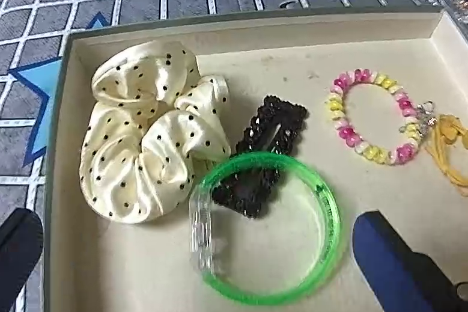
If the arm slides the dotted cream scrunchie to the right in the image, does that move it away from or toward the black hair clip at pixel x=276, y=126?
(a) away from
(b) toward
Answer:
(b)
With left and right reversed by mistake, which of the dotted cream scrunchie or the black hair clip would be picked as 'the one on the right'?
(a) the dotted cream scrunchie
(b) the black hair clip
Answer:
(a)
